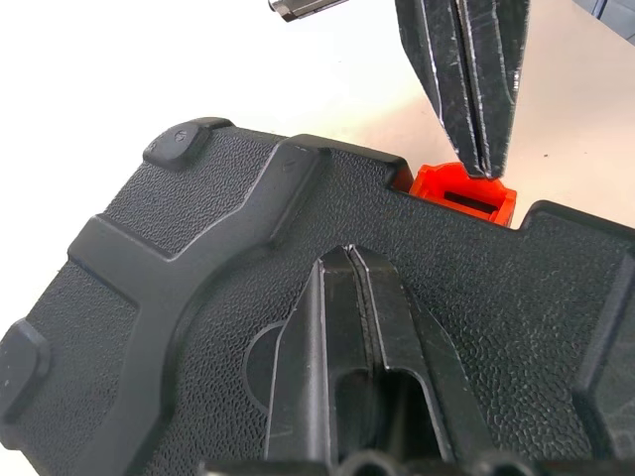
I'm wondering how far the surface at 166,189 is from the surface at 286,108. In centimeters, please. Format: JSON
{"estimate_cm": 8.9}

The surface at 166,189 is how far from the camera? In centimeters, please. Format: JSON
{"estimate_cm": 16.6}

So which is further, the surface at 442,61 or the surface at 192,252? Format: JSON
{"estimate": "surface at 192,252"}

